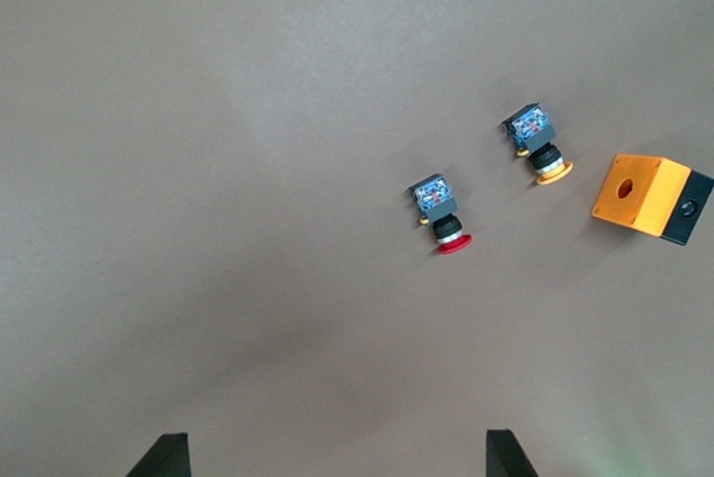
Which object is farther from the gripper's fingertips in 3D space, the red-capped button @ (441,214) or the orange box @ (650,196)?
=> the orange box
The orange box @ (650,196) stays where it is. Does the yellow-capped button @ (537,144) need to be moved left or right to reach it?
=> right
If the gripper were moved 30 inches forward, would its fingertips pass beyond the yellow-capped button @ (537,144)?
=> yes
